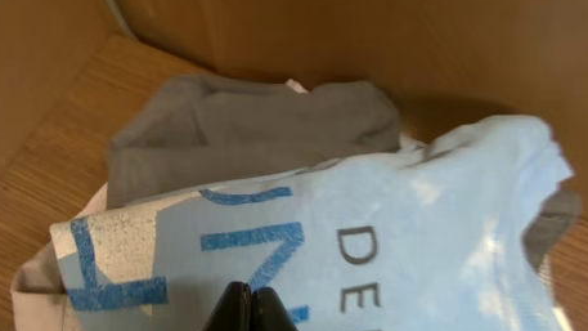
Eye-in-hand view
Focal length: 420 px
> I need to know which is nearer the camera, the spot at (x=503, y=44) or the spot at (x=342, y=86).
The closer one is the spot at (x=503, y=44).
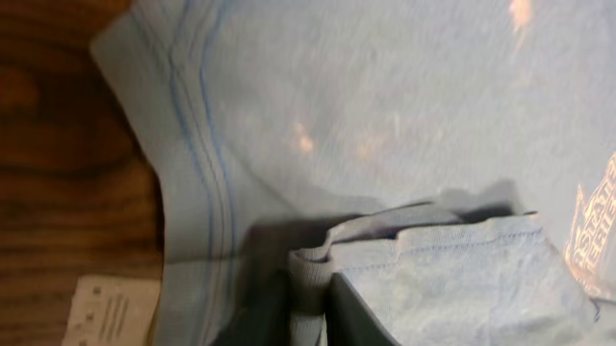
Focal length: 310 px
> I need to know which is nearer the camera, the spot at (x=367, y=232) or the spot at (x=78, y=288).
The closer one is the spot at (x=78, y=288).
